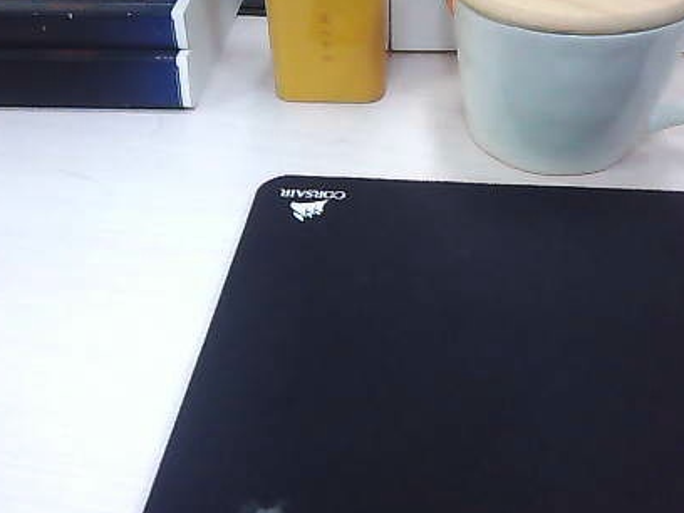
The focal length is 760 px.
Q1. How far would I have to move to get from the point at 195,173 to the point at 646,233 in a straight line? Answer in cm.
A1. 20.0 cm

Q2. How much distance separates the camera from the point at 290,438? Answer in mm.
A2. 238 mm

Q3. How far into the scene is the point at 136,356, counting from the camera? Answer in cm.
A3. 27.2 cm

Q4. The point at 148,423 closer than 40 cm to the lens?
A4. yes

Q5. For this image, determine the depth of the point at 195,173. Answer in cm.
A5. 35.8 cm

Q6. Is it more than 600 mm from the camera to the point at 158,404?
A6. no

